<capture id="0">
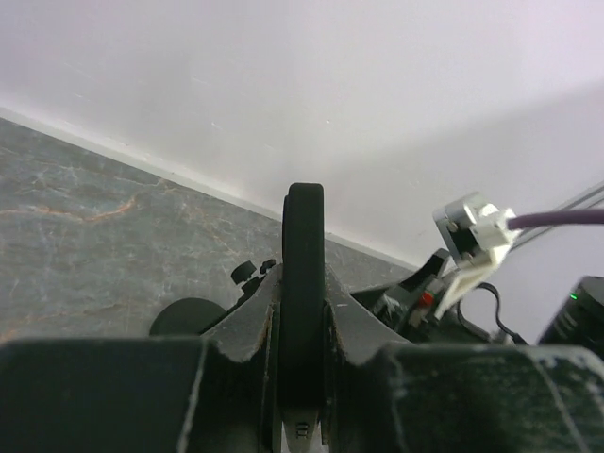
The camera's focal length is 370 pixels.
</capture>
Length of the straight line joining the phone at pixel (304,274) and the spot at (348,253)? 654 mm.
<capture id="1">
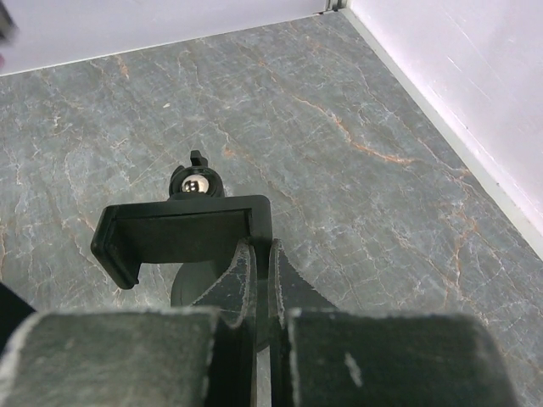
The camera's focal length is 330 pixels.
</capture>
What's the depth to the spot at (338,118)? 437 mm.
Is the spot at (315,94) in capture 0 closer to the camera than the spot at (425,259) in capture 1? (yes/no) No.
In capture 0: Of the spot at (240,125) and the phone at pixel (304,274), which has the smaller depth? The phone at pixel (304,274).
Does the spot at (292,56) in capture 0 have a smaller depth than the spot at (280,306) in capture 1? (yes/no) No.
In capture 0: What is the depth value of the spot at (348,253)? 754 mm.
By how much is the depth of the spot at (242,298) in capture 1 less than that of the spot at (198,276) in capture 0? 413 mm.
